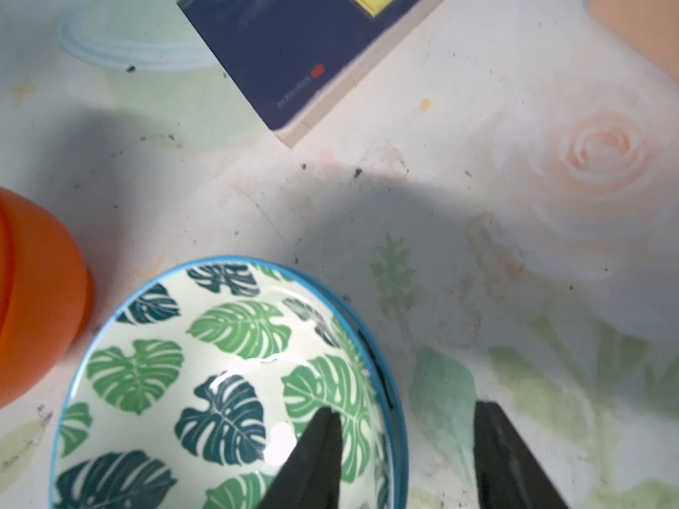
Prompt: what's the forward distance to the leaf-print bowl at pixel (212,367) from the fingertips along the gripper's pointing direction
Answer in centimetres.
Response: 5.2

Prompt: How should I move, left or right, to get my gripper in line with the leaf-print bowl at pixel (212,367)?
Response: left

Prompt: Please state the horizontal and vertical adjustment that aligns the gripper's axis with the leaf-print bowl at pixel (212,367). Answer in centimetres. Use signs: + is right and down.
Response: [-7.9, 4.4]

